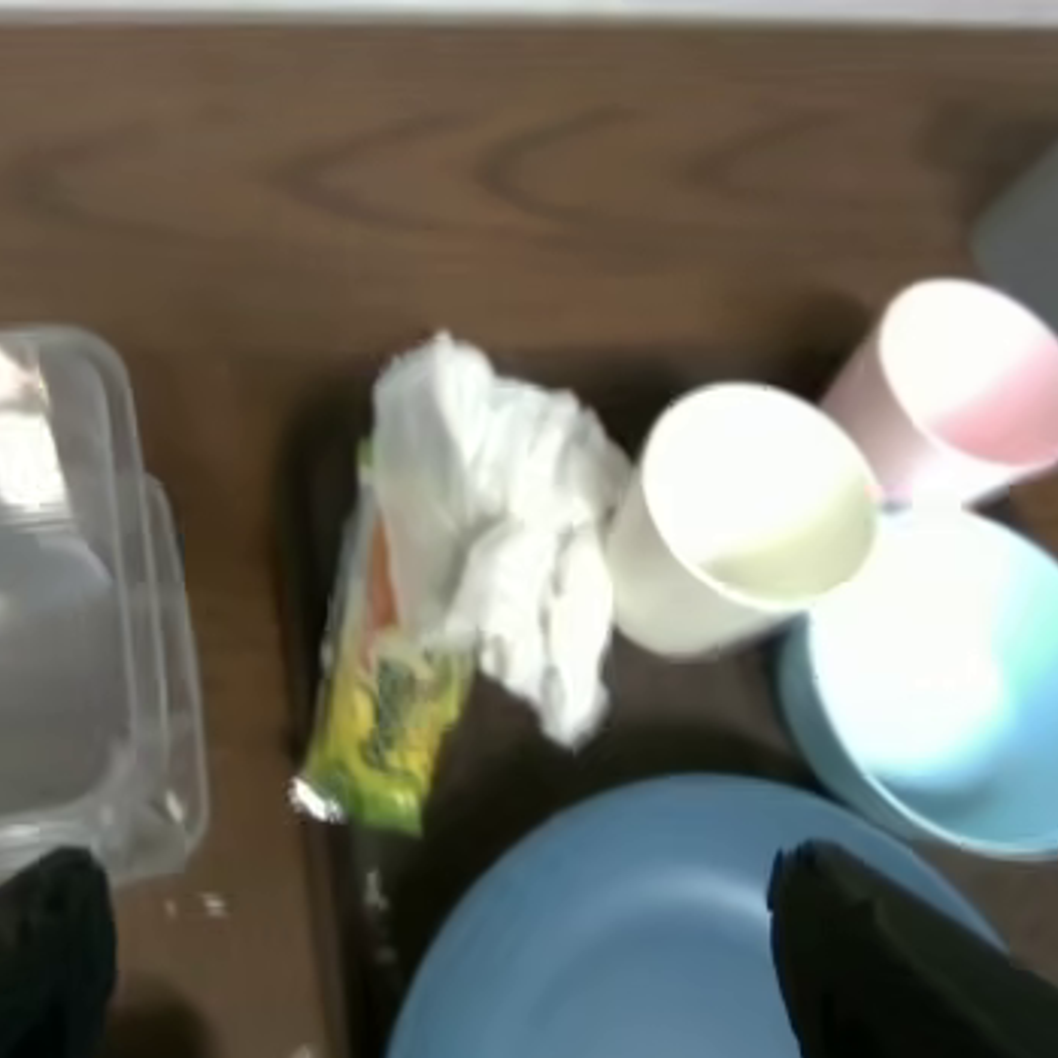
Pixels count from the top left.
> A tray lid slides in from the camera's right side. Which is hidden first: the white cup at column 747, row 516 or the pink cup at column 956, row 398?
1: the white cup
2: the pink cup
2: the pink cup
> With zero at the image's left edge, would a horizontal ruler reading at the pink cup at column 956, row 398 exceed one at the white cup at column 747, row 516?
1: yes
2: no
1: yes
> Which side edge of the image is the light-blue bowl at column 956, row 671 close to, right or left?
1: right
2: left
1: right
